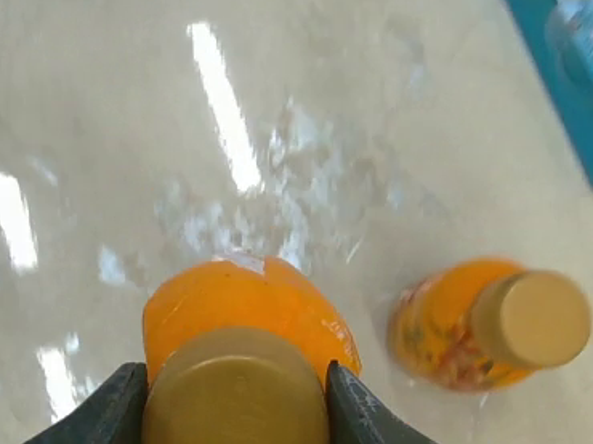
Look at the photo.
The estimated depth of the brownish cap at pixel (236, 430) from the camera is 130 mm.
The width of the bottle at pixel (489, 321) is 59 mm.
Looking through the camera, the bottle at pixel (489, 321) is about 256 mm away.
